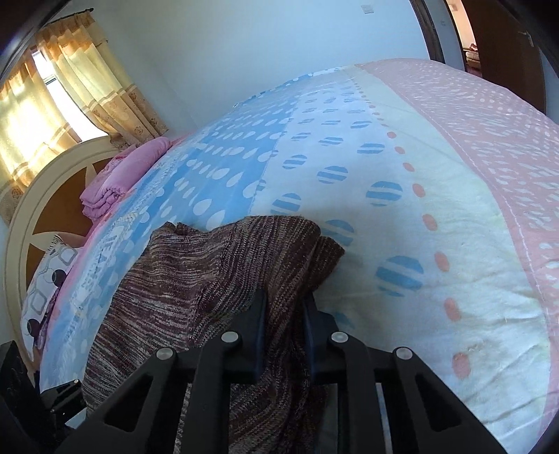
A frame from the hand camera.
lens-to-pixel x=118, y=209 distance: 64.7 cm
pixel x=309, y=331 or pixel x=384, y=151 in front: Pixel x=309, y=331
closest to lens, pixel x=134, y=159 or pixel x=126, y=347: Pixel x=126, y=347
pixel x=208, y=75 range from camera: 155.0 cm
